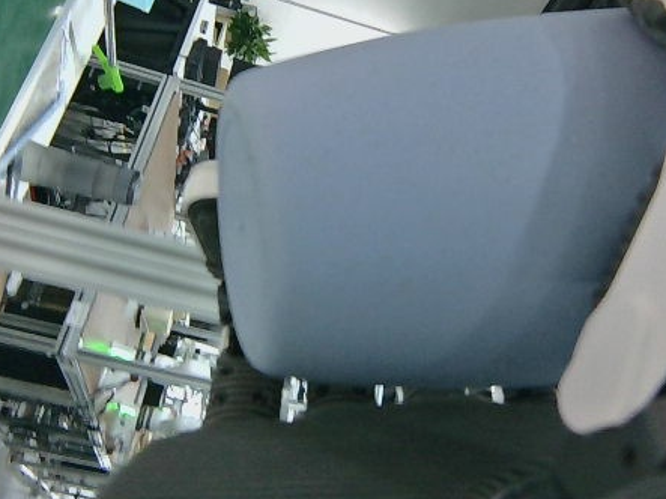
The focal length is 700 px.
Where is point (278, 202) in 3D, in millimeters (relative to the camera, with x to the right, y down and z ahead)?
(-8, -7, 102)

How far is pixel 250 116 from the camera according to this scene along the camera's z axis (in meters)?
0.107

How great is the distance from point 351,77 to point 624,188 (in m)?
0.043

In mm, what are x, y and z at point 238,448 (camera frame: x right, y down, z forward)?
(-12, 26, 94)

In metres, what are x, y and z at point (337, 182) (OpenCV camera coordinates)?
(0.001, -0.010, 0.100)

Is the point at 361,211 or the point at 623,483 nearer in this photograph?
the point at 623,483

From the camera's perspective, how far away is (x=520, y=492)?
7.9 cm

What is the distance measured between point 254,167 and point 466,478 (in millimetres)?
52

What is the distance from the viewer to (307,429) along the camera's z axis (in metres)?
0.098

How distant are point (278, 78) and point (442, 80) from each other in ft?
0.087

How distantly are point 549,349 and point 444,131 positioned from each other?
0.038 meters

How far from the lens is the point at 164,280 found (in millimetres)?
613

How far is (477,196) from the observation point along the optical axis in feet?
0.317

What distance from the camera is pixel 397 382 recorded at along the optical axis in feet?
0.381

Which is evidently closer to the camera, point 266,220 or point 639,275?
point 639,275

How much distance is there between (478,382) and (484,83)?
48 millimetres

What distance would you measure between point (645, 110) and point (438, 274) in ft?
0.122

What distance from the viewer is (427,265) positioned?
0.099 m

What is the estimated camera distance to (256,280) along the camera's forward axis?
0.357 feet

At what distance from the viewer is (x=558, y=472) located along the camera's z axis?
7.6 centimetres

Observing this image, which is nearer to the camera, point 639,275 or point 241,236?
point 639,275
